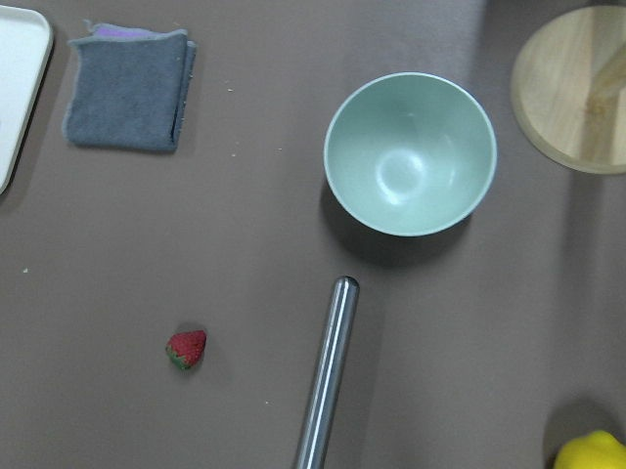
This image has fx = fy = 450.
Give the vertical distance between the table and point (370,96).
4.7 centimetres
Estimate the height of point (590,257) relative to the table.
0.0 centimetres
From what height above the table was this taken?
40.8 centimetres
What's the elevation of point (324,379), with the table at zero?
2.1 centimetres
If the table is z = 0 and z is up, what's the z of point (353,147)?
2.2 centimetres
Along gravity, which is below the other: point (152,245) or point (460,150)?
point (152,245)
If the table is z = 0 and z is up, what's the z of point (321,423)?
2.1 centimetres
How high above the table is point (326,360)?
2.1 centimetres
